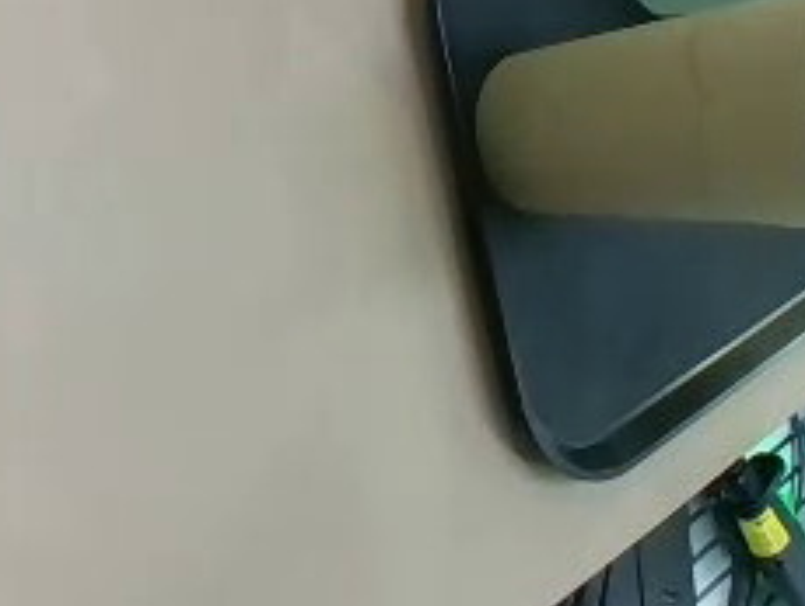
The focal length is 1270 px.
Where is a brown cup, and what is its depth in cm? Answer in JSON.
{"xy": [771, 110], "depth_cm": 39.9}
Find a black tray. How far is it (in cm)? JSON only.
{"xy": [624, 320], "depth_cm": 57.2}
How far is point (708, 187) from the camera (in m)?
0.430
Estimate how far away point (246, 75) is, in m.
0.417
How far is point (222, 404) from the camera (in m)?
0.406
